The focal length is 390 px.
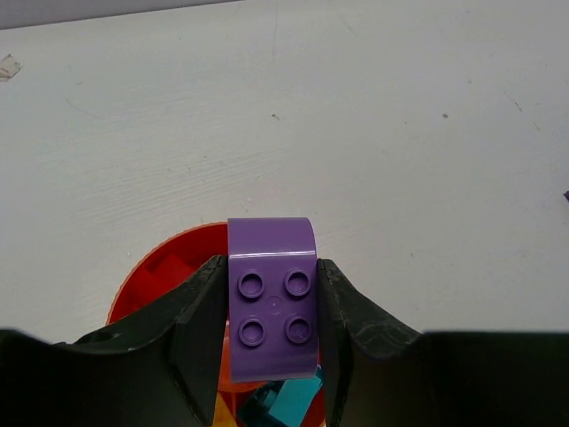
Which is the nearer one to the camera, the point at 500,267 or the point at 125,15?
the point at 500,267

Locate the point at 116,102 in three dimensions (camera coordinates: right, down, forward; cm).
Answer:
(-16.7, -11.0, 39.2)

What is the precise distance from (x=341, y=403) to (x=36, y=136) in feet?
1.287

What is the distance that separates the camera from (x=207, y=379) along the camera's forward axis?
0.107 meters

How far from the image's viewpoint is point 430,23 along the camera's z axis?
1.728ft

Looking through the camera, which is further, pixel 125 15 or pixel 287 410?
pixel 125 15

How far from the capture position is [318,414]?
0.238 m

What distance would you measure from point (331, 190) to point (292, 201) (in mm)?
43

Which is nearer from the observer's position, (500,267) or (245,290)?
(245,290)

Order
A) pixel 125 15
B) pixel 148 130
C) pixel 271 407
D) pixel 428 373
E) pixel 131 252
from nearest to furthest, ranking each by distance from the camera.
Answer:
1. pixel 428 373
2. pixel 271 407
3. pixel 131 252
4. pixel 148 130
5. pixel 125 15

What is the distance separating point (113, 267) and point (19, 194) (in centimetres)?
10.6

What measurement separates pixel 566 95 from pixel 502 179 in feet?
0.631

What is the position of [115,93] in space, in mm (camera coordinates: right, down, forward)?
(-170, -121, 396)

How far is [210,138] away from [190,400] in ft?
1.092

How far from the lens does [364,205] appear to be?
1.306 feet

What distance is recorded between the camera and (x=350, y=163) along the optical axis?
41.5cm

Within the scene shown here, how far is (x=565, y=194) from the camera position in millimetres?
452

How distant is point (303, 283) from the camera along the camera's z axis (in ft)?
0.456

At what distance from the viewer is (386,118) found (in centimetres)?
44.8

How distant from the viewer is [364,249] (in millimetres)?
379

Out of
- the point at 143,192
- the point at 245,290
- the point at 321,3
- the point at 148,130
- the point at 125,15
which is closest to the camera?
the point at 245,290

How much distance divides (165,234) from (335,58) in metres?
0.288

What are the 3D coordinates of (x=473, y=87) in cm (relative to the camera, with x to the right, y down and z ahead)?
(23.9, -15.9, 49.4)
